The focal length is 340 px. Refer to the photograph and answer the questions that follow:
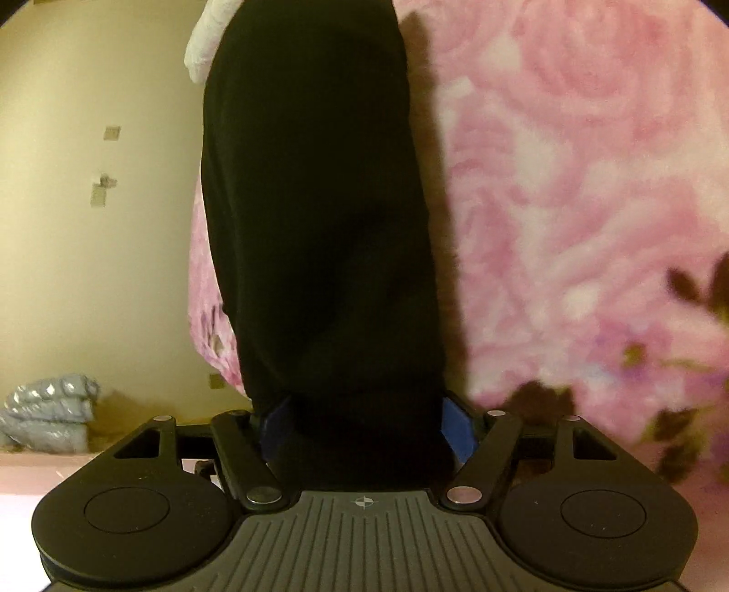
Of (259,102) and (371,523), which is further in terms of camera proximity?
(259,102)

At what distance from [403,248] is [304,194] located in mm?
43

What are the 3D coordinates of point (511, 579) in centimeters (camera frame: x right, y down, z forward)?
(2.1, 3.8, 3.5)

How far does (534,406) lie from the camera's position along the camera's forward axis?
0.121 metres

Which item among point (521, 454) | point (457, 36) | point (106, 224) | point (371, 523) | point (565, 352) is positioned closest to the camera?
point (371, 523)

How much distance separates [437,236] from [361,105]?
7.4 cm

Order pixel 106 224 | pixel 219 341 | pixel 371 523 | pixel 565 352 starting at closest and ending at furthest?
pixel 371 523, pixel 565 352, pixel 219 341, pixel 106 224

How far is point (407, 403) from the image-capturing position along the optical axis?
0.412 ft

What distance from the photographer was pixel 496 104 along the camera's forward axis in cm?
12.6

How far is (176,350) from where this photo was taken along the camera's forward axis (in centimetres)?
153.9

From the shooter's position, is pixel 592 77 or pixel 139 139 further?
pixel 139 139

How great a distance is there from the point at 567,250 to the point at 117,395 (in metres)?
1.875

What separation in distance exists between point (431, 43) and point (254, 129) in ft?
0.418

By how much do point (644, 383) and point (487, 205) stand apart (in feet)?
0.321

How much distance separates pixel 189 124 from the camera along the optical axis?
1.449m

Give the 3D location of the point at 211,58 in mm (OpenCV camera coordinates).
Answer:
(-465, -772, 727)

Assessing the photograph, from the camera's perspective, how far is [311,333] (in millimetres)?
127

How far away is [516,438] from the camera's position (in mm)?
80

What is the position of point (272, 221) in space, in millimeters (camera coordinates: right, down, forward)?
(-36, -36, 125)

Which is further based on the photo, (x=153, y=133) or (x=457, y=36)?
(x=153, y=133)

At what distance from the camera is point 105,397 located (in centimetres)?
131.7

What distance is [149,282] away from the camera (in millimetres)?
1442

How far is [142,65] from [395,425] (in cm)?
222.1
